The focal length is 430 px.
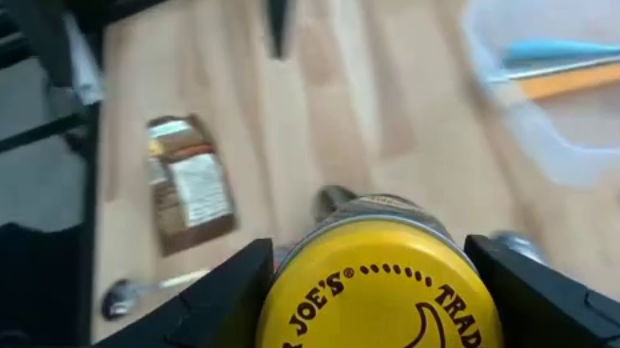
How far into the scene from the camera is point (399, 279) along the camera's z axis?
76 millimetres

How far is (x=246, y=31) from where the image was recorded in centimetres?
46.8

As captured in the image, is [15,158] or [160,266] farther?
[15,158]

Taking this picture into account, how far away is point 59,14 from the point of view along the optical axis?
0.148 m

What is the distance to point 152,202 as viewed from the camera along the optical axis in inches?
16.76

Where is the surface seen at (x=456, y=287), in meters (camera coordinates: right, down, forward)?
(0.026, 0.020, 0.075)

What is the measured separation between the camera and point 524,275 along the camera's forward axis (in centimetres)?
7.9

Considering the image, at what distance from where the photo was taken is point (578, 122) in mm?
315

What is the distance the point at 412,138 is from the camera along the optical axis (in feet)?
1.174

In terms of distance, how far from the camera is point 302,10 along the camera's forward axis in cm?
45.3

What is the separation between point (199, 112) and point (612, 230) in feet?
1.223

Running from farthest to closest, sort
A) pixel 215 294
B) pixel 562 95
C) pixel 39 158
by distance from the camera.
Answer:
pixel 39 158, pixel 562 95, pixel 215 294

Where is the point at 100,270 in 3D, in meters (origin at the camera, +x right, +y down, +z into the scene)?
(-0.196, 0.091, 0.416)

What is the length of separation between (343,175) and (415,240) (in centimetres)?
29.2

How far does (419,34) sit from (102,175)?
0.347 metres

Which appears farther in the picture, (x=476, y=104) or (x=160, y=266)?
(x=160, y=266)

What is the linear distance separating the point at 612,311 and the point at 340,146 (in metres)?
0.319
